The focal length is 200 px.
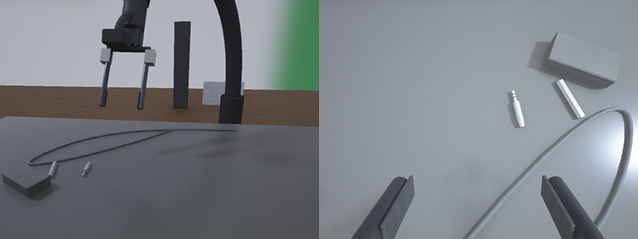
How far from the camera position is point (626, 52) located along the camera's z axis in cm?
24.9

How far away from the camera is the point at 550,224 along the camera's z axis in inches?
7.79

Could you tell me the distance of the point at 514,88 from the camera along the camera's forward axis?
0.766 ft

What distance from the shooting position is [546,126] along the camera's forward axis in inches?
8.78

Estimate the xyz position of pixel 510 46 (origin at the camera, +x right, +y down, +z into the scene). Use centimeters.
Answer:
(3.9, -9.1, 24.8)

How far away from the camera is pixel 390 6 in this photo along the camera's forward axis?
0.847 feet

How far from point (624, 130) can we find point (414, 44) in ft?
0.864

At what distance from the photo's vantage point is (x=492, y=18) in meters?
0.257

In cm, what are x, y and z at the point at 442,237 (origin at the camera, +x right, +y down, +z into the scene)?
(-3.5, 11.4, 19.3)

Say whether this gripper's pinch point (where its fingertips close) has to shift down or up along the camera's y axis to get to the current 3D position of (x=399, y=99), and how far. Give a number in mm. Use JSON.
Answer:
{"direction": "up", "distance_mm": 58}

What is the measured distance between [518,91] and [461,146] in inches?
3.57

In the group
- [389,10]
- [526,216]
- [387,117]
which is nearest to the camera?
[526,216]

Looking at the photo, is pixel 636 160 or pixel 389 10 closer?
pixel 636 160

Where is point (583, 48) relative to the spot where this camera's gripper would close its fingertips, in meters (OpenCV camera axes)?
(0.120, -0.116, 0.118)

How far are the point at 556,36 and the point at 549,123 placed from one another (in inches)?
3.91

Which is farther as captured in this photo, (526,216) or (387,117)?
(387,117)

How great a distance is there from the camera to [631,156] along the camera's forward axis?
217 mm

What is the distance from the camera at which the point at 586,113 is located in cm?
22.8

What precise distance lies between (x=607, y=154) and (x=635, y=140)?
0.038 m

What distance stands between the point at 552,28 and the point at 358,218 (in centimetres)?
30.6

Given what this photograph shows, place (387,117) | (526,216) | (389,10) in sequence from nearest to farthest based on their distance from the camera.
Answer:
(526,216)
(387,117)
(389,10)

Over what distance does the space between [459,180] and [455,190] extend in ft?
0.034

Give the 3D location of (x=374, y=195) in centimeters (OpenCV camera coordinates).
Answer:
(-10.4, 7.7, 20.1)

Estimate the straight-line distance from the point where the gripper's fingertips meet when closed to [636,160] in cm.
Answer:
20.1

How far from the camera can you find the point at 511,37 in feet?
0.823

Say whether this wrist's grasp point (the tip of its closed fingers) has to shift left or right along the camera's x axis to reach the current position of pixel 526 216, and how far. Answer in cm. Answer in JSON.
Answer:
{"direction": "right", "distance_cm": 4.8}
